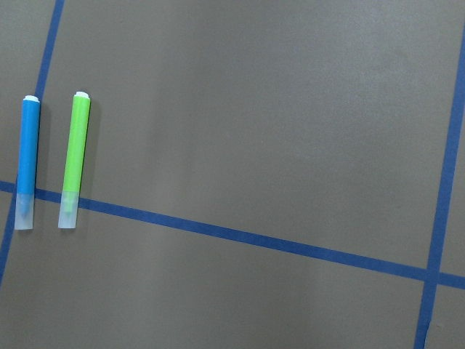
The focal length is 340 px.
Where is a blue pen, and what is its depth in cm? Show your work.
Position in the image: (31, 105)
Opposite edges: (23, 229), (31, 96)
Apparent size = sqrt((31 - 23)**2 + (229 - 96)**2) = 133 px
Real size ~ 13.3 cm
Distance = focal length * real size / apparent size = 340 * 13.3 / 133 = 34.0 cm
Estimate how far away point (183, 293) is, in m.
0.310
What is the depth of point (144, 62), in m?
0.335
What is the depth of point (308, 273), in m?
0.295
